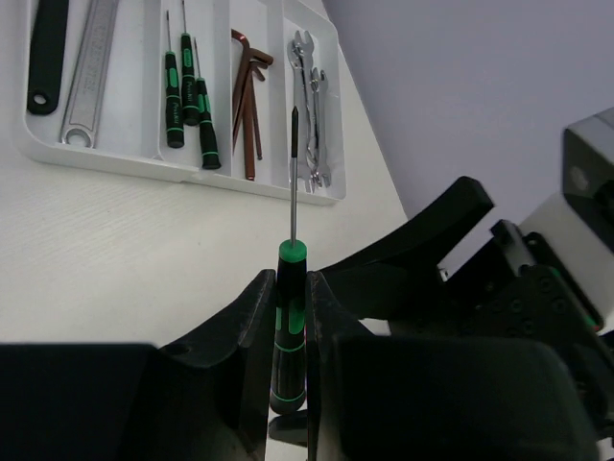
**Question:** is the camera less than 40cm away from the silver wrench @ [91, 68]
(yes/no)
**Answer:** yes

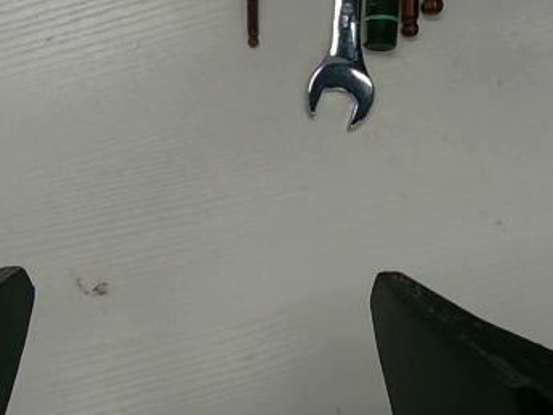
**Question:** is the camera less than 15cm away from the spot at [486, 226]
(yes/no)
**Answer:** no

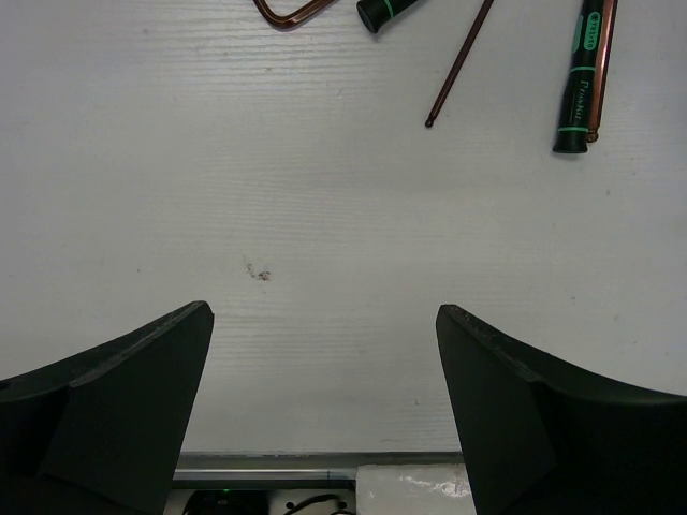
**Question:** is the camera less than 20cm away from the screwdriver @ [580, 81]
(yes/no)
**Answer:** no

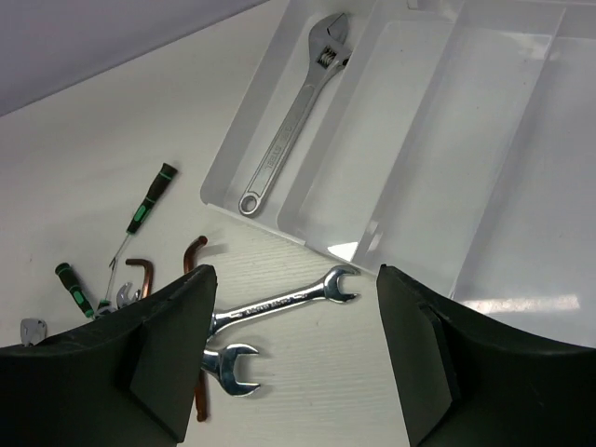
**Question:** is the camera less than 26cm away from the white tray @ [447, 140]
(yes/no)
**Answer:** no

